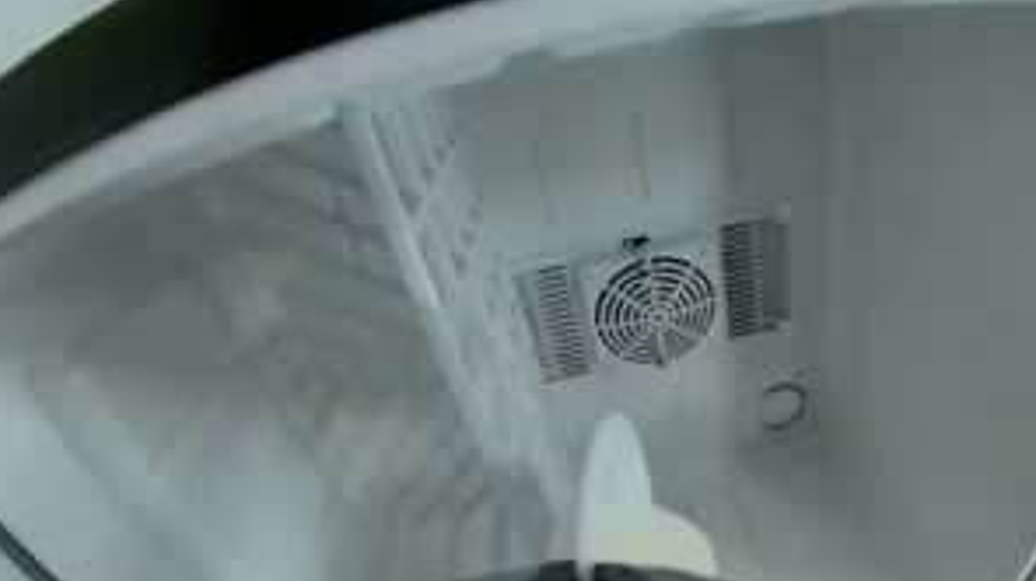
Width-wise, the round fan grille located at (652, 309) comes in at 8 centimeters.
